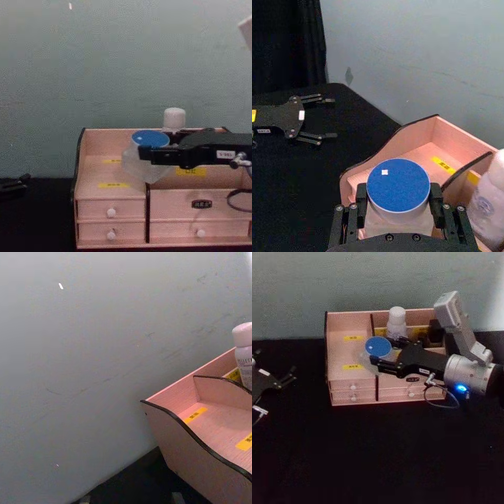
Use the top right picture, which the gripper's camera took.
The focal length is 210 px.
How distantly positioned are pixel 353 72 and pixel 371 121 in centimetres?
25.0

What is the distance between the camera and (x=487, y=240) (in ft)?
0.672

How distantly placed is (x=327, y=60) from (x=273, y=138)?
0.541 m

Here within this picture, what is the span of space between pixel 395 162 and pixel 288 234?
0.250 m

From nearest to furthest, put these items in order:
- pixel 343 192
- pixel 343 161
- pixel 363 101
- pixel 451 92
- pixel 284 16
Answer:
pixel 343 192, pixel 451 92, pixel 343 161, pixel 363 101, pixel 284 16

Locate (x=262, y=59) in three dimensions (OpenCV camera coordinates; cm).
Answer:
(-43.9, -25.6, 80.7)

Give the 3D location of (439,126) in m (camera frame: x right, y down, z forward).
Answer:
(0.106, 0.001, 0.352)

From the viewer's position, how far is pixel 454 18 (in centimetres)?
36.4

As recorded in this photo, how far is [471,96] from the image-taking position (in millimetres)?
382

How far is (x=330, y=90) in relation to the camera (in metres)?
0.785

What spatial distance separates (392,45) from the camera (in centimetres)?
53.3

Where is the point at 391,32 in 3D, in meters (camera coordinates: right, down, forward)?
(0.036, -0.237, 0.520)

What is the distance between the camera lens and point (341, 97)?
2.432 feet

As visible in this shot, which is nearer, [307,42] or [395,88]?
[395,88]

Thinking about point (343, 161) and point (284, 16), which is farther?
point (284, 16)

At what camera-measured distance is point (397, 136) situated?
12.51 inches

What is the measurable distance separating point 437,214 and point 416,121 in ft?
0.686

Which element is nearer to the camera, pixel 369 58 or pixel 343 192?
pixel 343 192

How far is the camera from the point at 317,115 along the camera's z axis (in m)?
0.624

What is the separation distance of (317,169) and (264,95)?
47.6 cm

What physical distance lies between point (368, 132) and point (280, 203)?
267 mm

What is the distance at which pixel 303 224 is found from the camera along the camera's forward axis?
0.324 m

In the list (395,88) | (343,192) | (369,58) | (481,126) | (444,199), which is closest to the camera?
(444,199)
